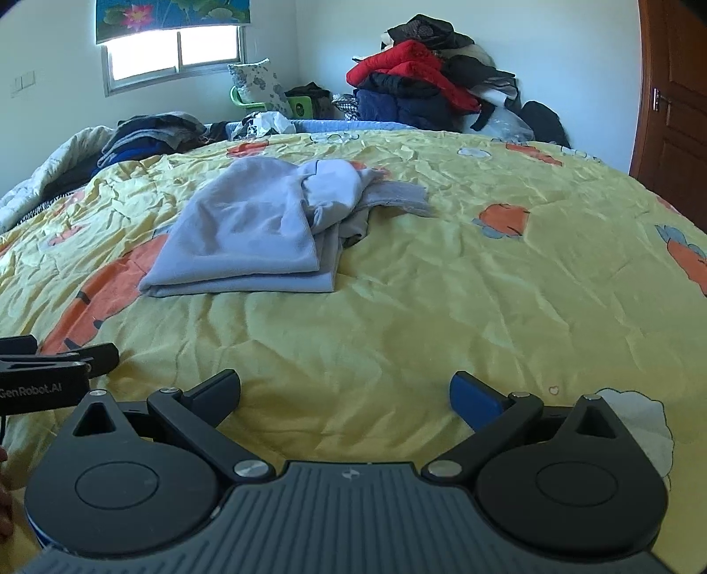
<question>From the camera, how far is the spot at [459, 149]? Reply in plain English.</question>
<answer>Looking through the camera, the spot at [459, 149] is about 0.542 metres away.</answer>
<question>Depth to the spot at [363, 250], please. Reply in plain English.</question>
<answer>The spot at [363, 250] appears at a camera distance of 0.250 metres.</answer>
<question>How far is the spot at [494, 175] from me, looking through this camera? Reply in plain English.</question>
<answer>The camera sees the spot at [494, 175] at a depth of 0.418 metres.</answer>
